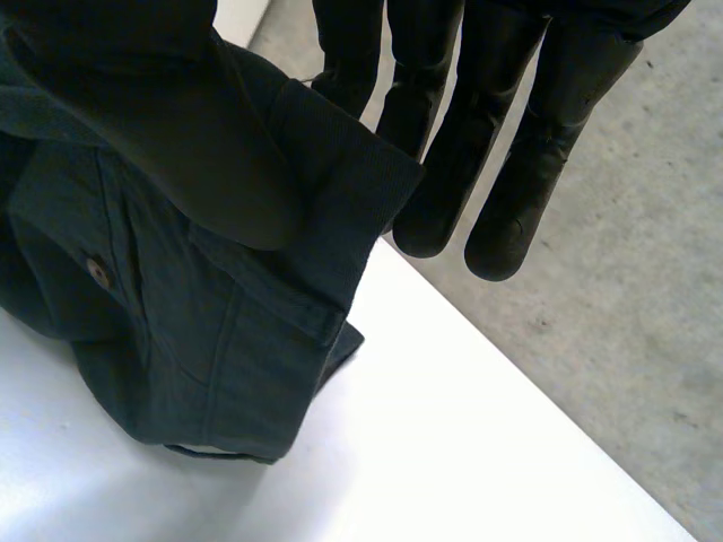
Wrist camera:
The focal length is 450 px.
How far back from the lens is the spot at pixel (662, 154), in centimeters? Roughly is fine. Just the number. 57
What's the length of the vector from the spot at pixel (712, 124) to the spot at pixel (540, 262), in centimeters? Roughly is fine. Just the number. 26
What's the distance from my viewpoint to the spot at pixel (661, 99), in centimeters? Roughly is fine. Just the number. 57
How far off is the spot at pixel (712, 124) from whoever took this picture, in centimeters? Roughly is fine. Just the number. 54
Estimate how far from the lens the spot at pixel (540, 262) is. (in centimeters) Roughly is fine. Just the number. 66
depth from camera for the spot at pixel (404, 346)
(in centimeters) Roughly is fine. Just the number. 53
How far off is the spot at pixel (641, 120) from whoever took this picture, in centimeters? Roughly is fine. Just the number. 58
